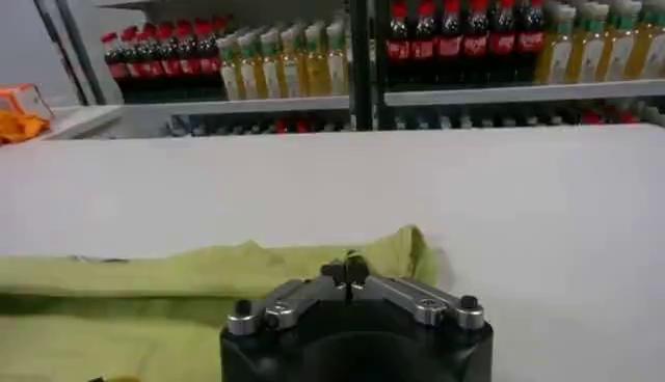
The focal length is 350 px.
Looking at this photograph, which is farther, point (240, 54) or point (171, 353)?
point (240, 54)

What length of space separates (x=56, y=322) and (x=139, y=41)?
114.6 centimetres

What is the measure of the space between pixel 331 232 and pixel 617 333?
9.70 inches

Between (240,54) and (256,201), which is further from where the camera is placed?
(240,54)

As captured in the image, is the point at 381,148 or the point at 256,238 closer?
the point at 256,238

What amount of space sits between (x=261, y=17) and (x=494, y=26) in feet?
2.76

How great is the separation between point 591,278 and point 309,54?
98.3 centimetres

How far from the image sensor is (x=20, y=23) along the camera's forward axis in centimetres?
181.6

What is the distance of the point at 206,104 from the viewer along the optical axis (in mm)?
1165

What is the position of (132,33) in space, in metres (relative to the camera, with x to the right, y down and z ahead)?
(-0.720, -0.578, 1.201)

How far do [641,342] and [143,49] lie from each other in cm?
138.6

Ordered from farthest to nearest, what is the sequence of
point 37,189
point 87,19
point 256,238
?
point 87,19
point 37,189
point 256,238

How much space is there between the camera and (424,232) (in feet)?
1.16

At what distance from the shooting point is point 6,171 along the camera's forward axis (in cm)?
60.7

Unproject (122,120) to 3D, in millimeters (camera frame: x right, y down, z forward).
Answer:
(-632, -226, 1005)

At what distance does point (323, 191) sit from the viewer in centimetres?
44.7

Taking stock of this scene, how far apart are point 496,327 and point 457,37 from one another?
926 mm

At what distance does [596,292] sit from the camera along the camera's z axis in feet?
0.88

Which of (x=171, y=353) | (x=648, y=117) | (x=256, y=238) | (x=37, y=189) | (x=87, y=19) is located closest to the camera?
(x=171, y=353)

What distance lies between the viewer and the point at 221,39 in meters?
1.10

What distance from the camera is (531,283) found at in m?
0.28

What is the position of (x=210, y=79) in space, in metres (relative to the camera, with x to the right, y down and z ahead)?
(-0.427, -0.400, 1.159)

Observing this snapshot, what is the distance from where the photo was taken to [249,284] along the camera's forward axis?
11.93 inches
